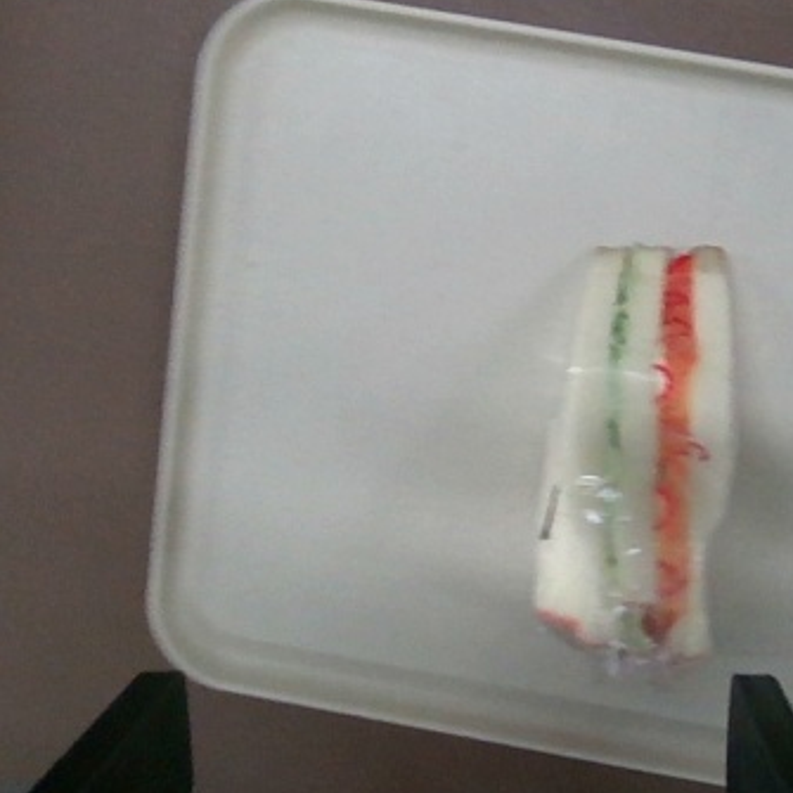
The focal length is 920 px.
Tell me how much farther the gripper must advance to line up with the tray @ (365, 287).
Options: 0.106 m | 0.060 m | 0.329 m | 0.187 m
0.187 m
Camera view: the tray left or right of the gripper?
Options: left | right
left
Along the gripper's pointing direction, would the sandwich lie beyond a 0.17 m advance?
Options: No | Yes
No
Sighting down the gripper, is the sandwich within 0.03 m of that line?
Options: Yes | No
No
